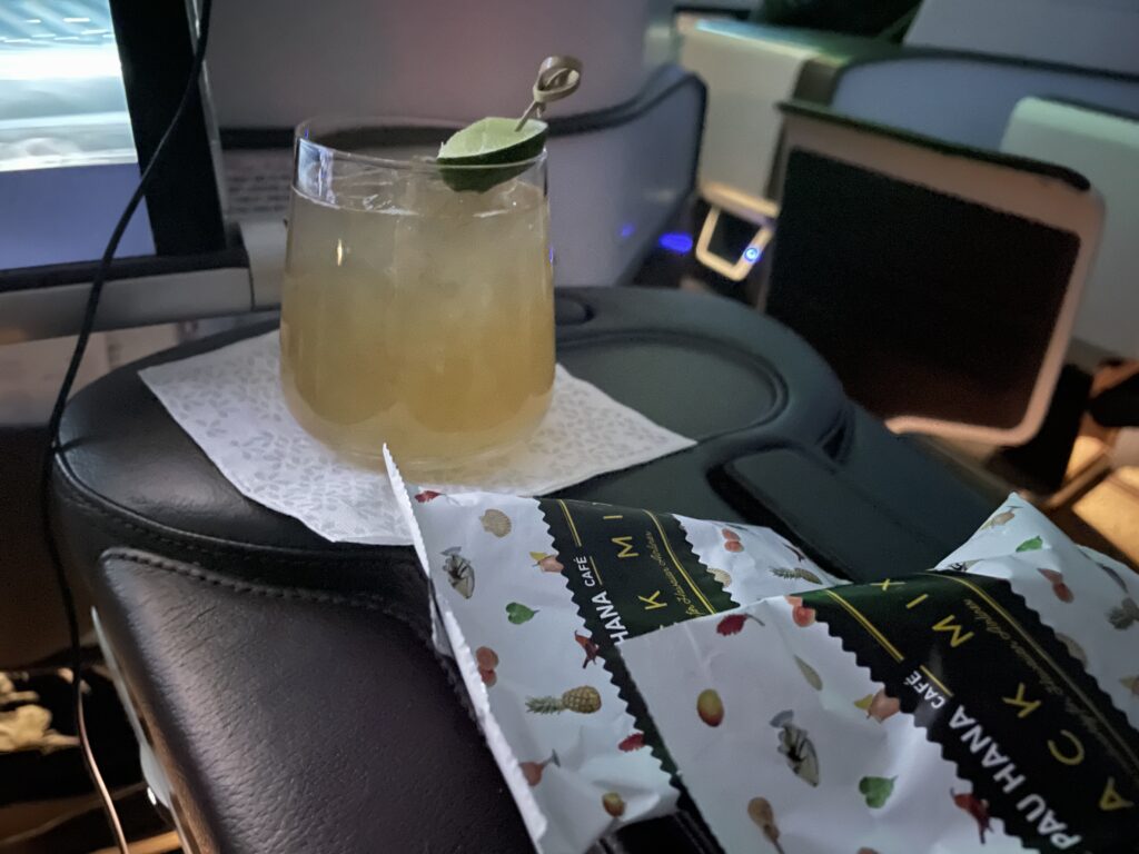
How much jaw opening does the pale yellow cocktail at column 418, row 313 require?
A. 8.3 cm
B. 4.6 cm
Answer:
A
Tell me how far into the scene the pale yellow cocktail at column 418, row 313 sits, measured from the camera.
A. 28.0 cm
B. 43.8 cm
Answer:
B
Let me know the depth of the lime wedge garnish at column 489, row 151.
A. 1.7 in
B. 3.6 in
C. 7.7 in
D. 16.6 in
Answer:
D
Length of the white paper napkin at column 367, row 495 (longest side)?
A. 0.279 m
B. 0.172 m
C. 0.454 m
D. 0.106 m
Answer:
B
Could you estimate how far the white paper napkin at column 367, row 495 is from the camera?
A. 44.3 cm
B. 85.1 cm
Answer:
A
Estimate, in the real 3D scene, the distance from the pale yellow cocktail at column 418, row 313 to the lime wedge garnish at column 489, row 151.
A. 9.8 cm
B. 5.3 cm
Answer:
B
